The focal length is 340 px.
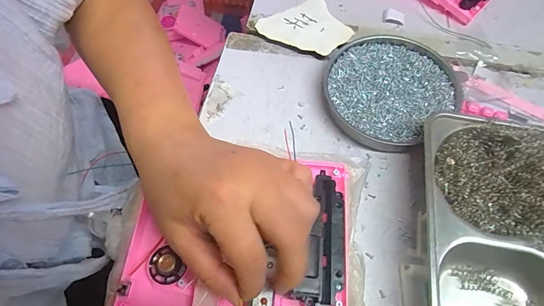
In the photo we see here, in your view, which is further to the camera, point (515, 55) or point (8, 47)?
point (515, 55)

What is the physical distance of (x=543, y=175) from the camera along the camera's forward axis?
263 mm

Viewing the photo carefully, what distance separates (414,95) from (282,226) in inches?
9.42

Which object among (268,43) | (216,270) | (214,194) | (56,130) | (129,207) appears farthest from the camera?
(268,43)

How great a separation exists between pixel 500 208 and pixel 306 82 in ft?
0.714

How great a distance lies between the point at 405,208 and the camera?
31.1cm

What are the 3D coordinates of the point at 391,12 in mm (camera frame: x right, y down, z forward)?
(145, -172, 409)

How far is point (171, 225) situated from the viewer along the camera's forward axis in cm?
20.5

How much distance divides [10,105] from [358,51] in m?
0.317

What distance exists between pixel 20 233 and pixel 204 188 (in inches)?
5.24

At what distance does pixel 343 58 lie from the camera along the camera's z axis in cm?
36.7

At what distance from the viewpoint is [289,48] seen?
394mm

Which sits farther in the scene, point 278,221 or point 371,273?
point 371,273

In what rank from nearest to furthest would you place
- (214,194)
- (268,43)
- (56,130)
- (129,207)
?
(214,194) → (56,130) → (129,207) → (268,43)

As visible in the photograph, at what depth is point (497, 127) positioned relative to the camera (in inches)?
11.79

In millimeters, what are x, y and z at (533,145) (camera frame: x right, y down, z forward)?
(218, -7, 280)

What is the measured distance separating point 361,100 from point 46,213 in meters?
0.293

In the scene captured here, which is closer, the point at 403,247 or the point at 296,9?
the point at 403,247

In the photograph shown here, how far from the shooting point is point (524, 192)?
26.3 centimetres

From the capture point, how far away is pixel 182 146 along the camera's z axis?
8.64 inches

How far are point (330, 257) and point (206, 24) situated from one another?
41.86 inches

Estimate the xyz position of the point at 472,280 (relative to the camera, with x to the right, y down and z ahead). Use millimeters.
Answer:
(164, 104, 274)

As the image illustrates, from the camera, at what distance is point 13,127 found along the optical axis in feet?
0.675
